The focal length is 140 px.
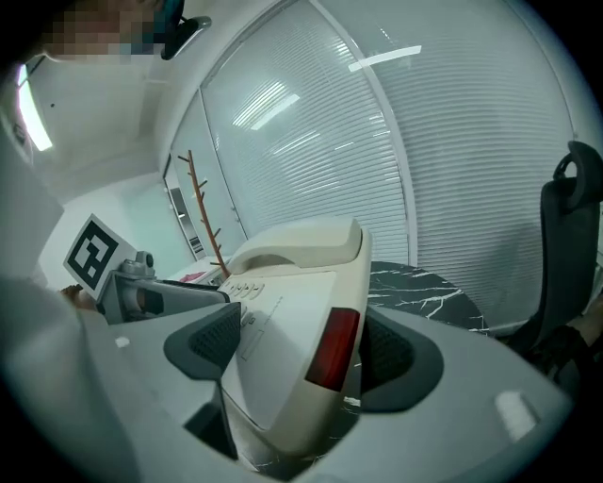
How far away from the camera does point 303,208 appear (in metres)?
0.78

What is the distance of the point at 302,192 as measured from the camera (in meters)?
0.74

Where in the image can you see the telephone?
(283, 311)

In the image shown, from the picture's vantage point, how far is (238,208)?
105.7 cm

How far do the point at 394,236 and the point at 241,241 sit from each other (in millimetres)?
1132

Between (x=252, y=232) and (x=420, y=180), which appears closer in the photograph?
(x=420, y=180)

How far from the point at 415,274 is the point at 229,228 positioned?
136.7 centimetres

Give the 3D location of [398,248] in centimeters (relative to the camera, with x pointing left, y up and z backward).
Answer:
(-45.2, -4.7, -58.7)

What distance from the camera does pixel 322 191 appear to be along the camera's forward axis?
2.247ft

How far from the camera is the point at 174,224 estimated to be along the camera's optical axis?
92.31 inches

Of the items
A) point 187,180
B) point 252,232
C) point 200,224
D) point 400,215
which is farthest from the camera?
point 200,224

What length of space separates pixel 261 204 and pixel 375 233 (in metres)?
0.71

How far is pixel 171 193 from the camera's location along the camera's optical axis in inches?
88.24

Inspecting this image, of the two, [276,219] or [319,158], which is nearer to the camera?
[319,158]

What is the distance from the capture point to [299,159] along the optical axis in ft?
2.21

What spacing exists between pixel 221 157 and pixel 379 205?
1129 mm

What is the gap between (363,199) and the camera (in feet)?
1.97

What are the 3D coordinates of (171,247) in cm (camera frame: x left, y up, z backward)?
(259.6, -18.2, -225.9)
